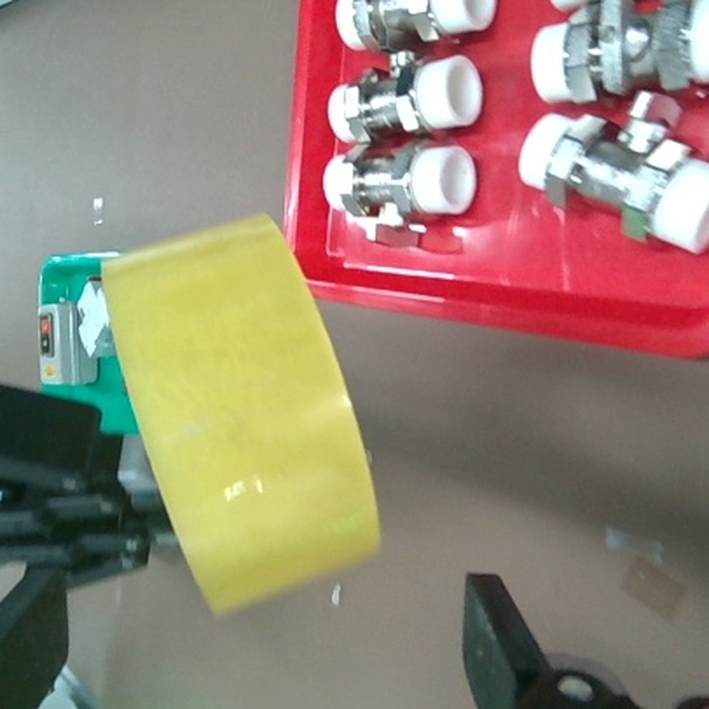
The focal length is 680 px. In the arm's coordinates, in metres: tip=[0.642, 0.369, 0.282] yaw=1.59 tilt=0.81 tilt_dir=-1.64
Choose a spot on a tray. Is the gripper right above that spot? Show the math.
Tray: at (516, 264)
Going straight down, the gripper lands at: (349, 557)
Gap right in the image ≈ -0.092 m (as if seen from straight overhead; perspective puts the point's pixel right of the landing spot)
Gap up in the image ≈ 0.093 m
Image right, in the arm's axes = (cos(yaw), sin(yaw)) = (cos(1.59), sin(1.59)) = (-0.019, 1.000)
Image up, in the arm's axes = (-sin(yaw), cos(yaw)) = (-1.000, -0.019)
Move = gap right × image right + gap up × image up = -0.092 × (-0.019, 1.000) + 0.093 × (-1.000, -0.019) = (-0.091, -0.094) m
Target = tip + move = (0.642, 0.369) + (-0.091, -0.094) = (0.551, 0.275) m
Distance to move = √((-0.091)² + (-0.094)²) = 0.131 m
Lined up (within 0.02 m)? 0.131 ≥ 0.02, so no
